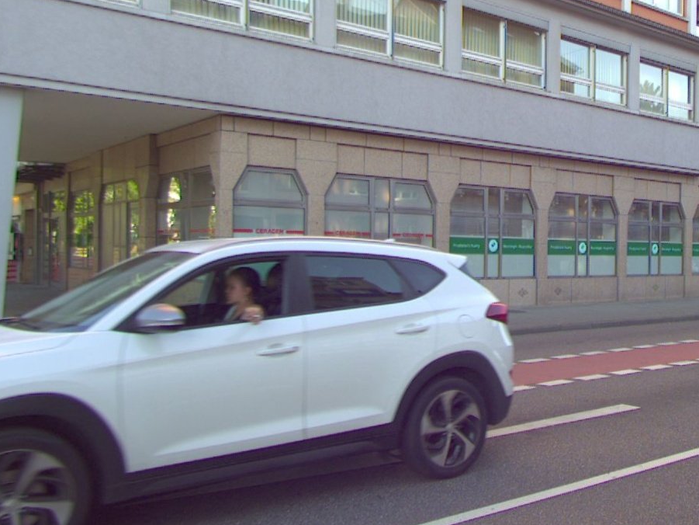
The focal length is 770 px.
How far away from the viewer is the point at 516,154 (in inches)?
773

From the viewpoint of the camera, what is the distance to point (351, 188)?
56.9ft

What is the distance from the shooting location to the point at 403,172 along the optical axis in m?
17.9

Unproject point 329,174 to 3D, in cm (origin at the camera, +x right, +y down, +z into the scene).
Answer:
(-39, -182, 1690)

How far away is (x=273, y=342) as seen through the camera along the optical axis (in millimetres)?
4765

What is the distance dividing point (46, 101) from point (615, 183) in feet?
48.0

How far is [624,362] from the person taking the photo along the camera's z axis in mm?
10677

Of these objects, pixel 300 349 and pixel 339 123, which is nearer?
pixel 300 349

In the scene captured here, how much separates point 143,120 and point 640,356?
11.4 m

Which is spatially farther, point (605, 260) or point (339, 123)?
point (605, 260)

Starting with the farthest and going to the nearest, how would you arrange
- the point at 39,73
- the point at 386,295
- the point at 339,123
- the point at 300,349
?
the point at 339,123 → the point at 39,73 → the point at 386,295 → the point at 300,349

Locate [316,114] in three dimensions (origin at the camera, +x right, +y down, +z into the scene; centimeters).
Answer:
(-63, -295, 1633)

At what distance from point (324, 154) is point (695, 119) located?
13162 millimetres

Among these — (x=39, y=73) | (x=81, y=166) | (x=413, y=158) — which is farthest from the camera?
(x=81, y=166)

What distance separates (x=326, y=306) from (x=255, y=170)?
11.4 meters

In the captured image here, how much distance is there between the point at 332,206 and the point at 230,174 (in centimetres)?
241

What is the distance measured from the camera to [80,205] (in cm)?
2500

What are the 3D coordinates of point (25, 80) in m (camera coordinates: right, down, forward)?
(-5.15, -2.86, 13.74)

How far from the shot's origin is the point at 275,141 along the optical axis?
641 inches

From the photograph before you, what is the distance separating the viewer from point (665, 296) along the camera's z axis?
22.7 meters

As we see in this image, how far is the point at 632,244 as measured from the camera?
73.1ft

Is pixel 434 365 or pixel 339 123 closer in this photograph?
pixel 434 365

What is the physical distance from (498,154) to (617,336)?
22.0ft
